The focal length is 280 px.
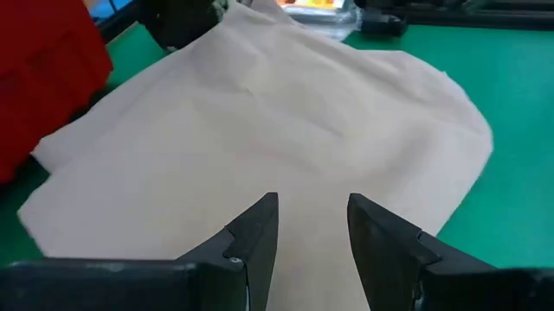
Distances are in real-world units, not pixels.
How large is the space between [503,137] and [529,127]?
0.03 m

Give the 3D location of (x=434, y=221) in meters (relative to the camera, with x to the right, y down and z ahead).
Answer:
(0.102, 0.042, 0.183)

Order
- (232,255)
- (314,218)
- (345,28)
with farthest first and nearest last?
(345,28), (314,218), (232,255)

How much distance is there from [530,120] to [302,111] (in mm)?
208

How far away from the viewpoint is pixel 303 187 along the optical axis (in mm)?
210

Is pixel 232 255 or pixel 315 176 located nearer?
pixel 232 255

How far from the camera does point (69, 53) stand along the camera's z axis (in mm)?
256

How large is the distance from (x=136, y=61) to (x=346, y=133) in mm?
292

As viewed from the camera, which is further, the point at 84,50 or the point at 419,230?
the point at 84,50

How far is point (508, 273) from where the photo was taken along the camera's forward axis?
36mm

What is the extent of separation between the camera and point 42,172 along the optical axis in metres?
0.24

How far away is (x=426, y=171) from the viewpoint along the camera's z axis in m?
0.20

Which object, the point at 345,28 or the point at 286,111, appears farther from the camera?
the point at 345,28

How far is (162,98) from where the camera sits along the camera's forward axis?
0.28 meters

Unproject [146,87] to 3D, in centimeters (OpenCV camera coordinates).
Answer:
(-14.1, -7.5, 29.7)

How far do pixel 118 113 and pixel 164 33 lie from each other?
0.429 feet

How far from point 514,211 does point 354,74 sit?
17.9 cm

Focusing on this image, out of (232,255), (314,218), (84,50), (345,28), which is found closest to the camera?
(232,255)

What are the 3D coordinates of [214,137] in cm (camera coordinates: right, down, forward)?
(-5.7, -1.8, 24.6)

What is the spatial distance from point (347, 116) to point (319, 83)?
5.1cm

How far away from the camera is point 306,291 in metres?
0.16

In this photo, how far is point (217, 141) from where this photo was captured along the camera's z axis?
0.24m

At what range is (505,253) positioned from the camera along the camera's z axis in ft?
0.58
